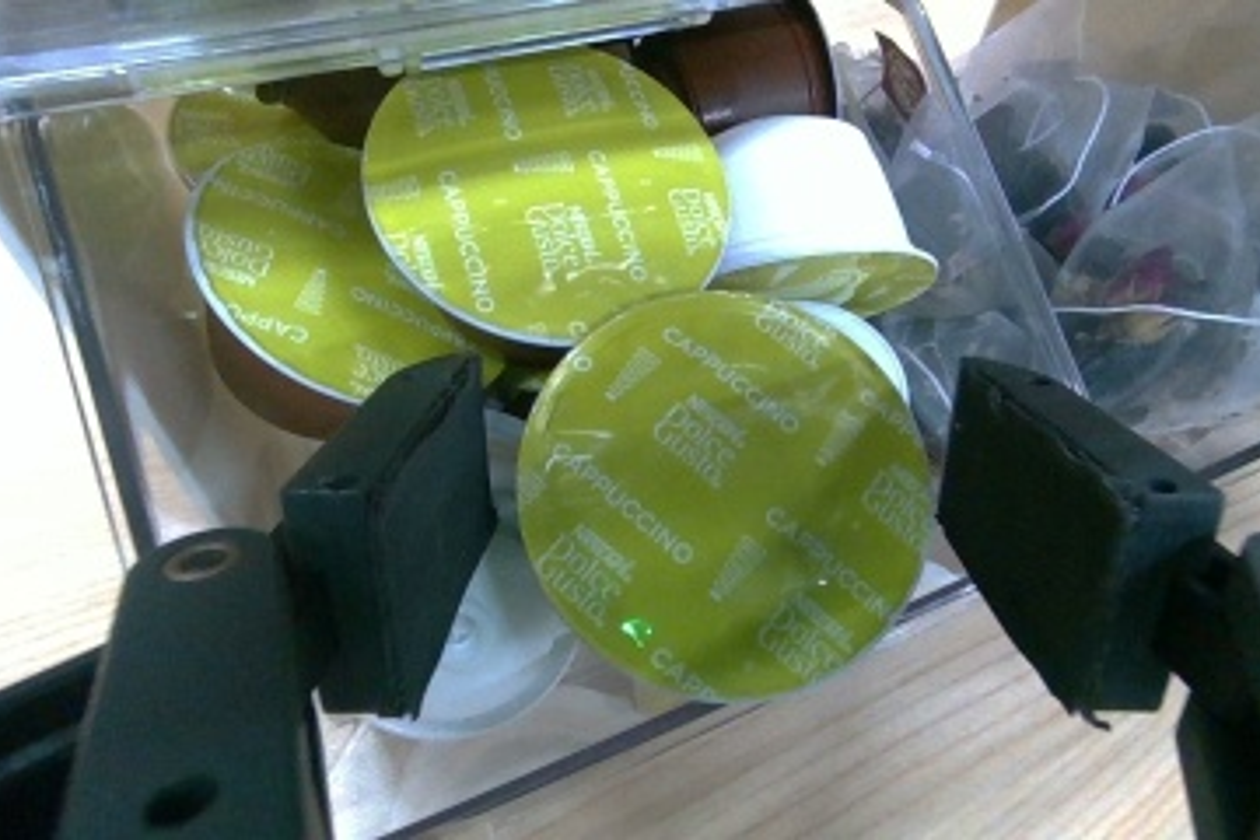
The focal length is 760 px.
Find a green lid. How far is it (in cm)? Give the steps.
Pixel: (726, 470)
Edge pixels: (519, 497), (929, 497)
Apparent size = 929 − 519 = 410 px
Real size ≈ 5.2 cm
Distance from the camera = focal length × real size / apparent size = 760 × 5.2 / 410 = 9.6 cm
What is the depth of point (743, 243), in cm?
11.9
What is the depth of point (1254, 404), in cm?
15.0
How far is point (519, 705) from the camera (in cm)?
10.6
